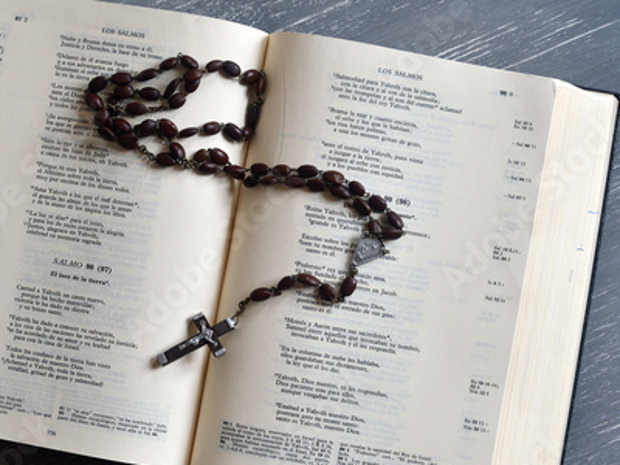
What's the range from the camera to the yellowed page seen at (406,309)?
About 19.8 in from the camera.
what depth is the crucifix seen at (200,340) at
19.5 in, roughly.
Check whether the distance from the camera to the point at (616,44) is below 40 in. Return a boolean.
true
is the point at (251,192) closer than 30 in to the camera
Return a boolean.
true
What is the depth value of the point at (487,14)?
The depth is 20.9 in.
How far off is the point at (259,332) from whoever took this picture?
Somewhere near 19.7 in.
